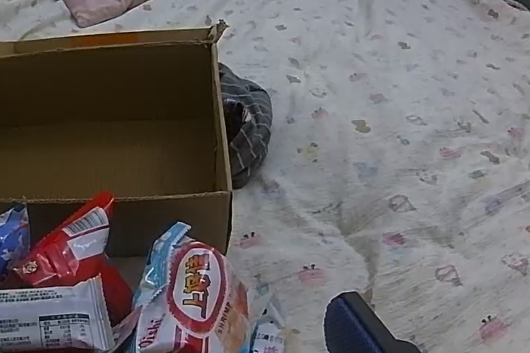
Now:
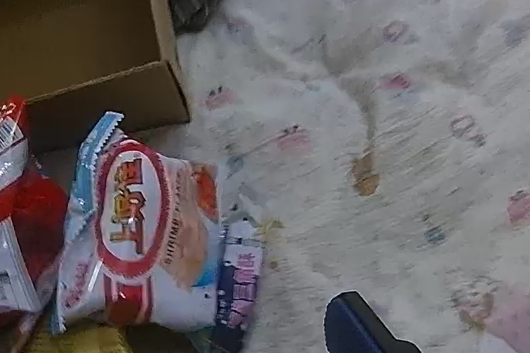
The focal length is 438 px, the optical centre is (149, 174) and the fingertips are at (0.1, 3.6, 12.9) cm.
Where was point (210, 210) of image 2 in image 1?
[244, 313]
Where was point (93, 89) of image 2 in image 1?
[169, 204]
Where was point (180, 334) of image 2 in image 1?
out of view
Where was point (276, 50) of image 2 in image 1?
[301, 210]
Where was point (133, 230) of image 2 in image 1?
[200, 299]
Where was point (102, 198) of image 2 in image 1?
[174, 277]
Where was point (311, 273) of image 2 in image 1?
out of view
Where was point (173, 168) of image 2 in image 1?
[229, 268]
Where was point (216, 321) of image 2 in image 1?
out of view
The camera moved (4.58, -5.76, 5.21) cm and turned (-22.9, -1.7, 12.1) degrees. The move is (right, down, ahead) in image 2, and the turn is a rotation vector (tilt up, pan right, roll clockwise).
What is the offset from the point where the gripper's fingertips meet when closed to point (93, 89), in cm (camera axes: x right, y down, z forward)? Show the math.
In image 1: (169, 204)
Lens distortion: small
With the camera's turn undone = (169, 204) rotated by (22.9, 1.7, -12.1) degrees = (170, 18)
Parallax in x = 170 - 93 = 77 px
Pixels from centre = 170 - 149 = 21 px
Depth = (focal length * move right - pixels from centre * move ahead) / parallax = (438 * 4.58 - 21 * 5.21) / 77 = (2006.04 - 109.41) / 77 = 1896.63 / 77 = 24.6 cm
Right of the camera = (x - centre x) * depth / focal length = (93 - 149) * 24.6 / 438 = -3.1 cm
Down from the camera = (y - centre y) * depth / focal length = (89 - 174) * 24.6 / 438 = -4.8 cm
Offset = (right, down, depth) - fingertips = (-3.1, -4.8, 24.6) - (0.1, 3.6, 12.9) = (-3.2, -8.4, 11.7) cm
If I closed now, would that point be between the fingertips? no
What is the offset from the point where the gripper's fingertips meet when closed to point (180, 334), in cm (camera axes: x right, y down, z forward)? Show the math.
In image 1: out of view, so can't triangulate
Estimated depth ≈ 22.1 cm
Right of the camera ≈ 1.7 cm
Down from the camera ≈ 8.5 cm
Offset = (right, down, depth) - fingertips = (1.7, 8.5, 22.1) - (0.1, 3.6, 12.9) = (1.6, 4.9, 9.2) cm
If I closed now, would that point be between the fingertips? no
